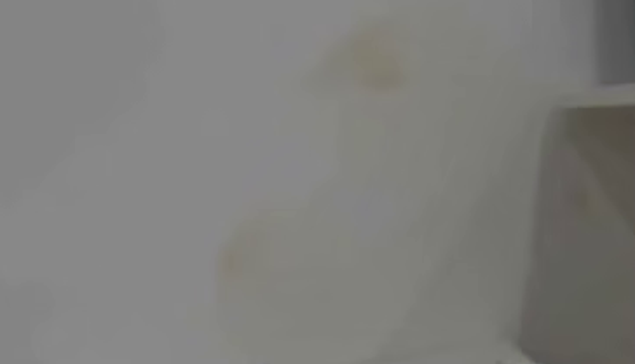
Let me check the distance from the point at (88, 307) to the point at (154, 166). (in centimeters) Digits only. -> 15.9
Depth of the point at (607, 70) from the viewer, in centimeters? Digits only. -> 63.0
What distance separates the point at (14, 126) from the point at (67, 157), in centimeters? Digits only. -> 5.4
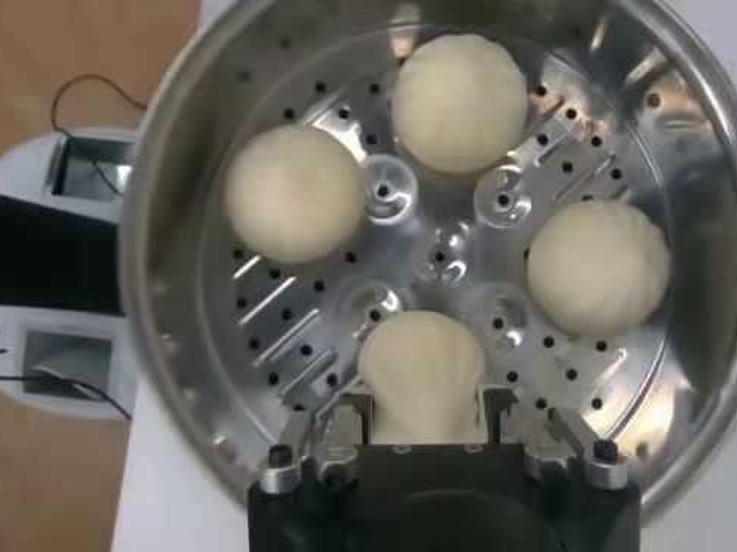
Let me check the distance from the point at (12, 224) to the steel steamer near (730, 180). (in centimeters) Digits only. -> 86.9
Depth of the point at (688, 41) from the viewer, in centimeters? Digits only. -> 22.3
What distance separates the point at (45, 443) from the point at (270, 27), in centimeters? Digits only. -> 125.8
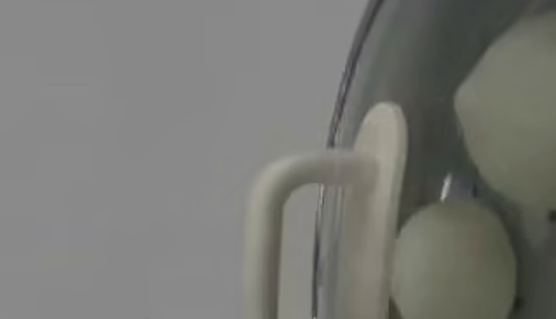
Let me check the distance from the point at (326, 77) to the white side handle near (304, 250). (in centimeters) Digits only. -> 16.7
Depth of the point at (89, 149) from the viewer, in centimeters? Digits only. -> 52.4
What distance separates the point at (262, 58) from the point at (211, 14), in centimeters? Digits only. -> 6.2
